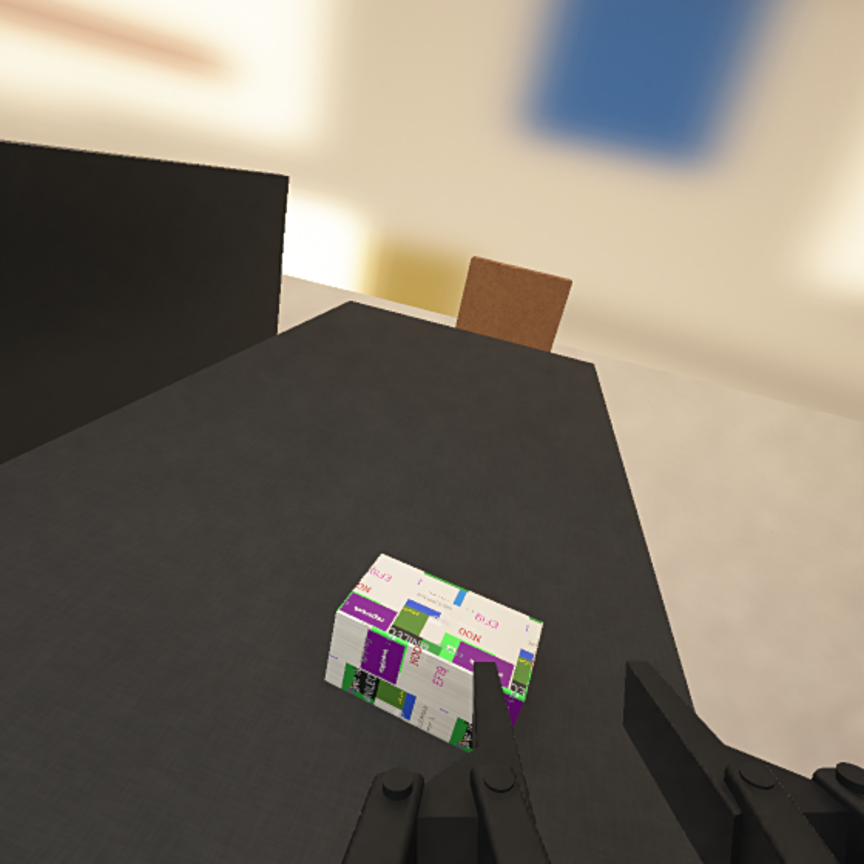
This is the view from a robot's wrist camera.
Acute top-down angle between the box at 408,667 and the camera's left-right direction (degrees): 21
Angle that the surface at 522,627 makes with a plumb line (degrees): 90
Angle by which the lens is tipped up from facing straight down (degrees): 65
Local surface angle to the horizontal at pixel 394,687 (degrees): 90
